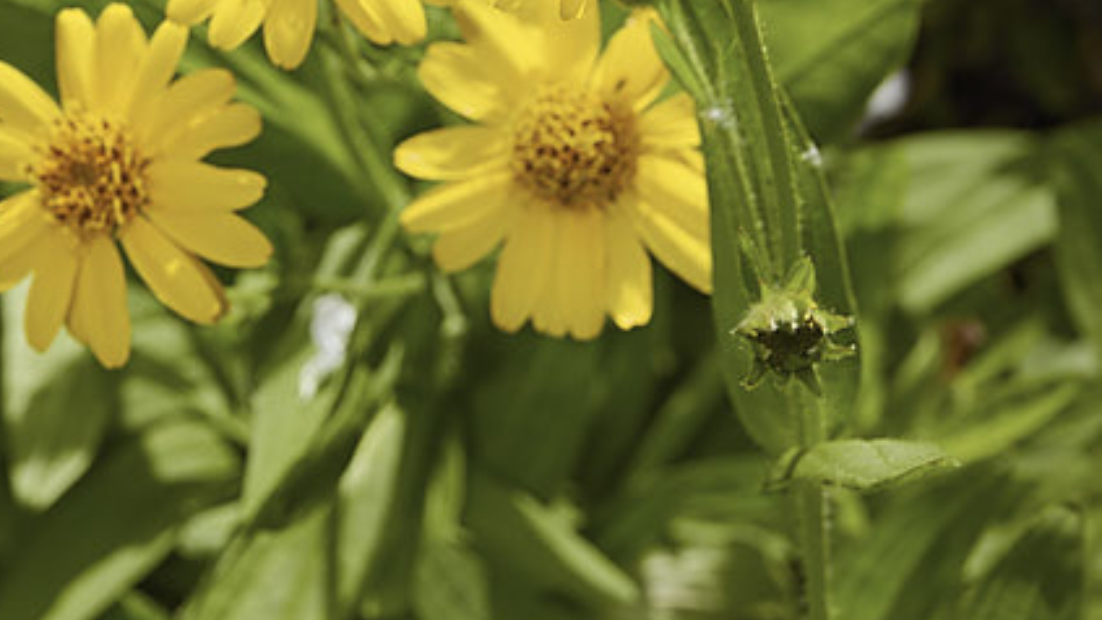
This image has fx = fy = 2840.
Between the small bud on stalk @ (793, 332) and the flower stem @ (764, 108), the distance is 2.9 cm.
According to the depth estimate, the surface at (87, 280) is 38.5 cm from the camera.
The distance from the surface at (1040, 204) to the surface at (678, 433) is 9.2 cm.
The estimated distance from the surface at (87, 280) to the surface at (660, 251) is 7.9 cm.
